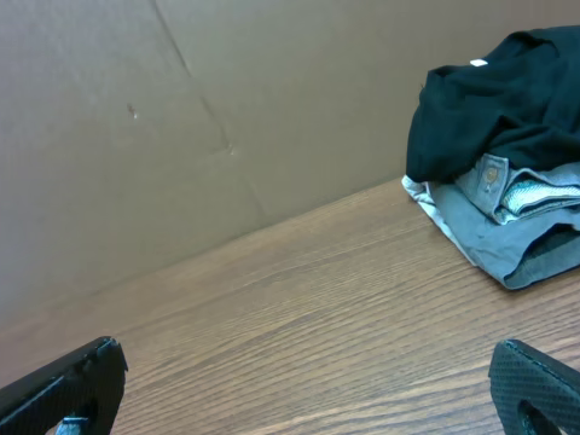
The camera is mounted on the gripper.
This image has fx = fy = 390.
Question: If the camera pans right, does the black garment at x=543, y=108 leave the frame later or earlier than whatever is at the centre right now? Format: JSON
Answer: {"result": "later"}

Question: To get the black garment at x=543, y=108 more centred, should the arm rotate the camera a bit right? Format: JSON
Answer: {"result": "yes"}

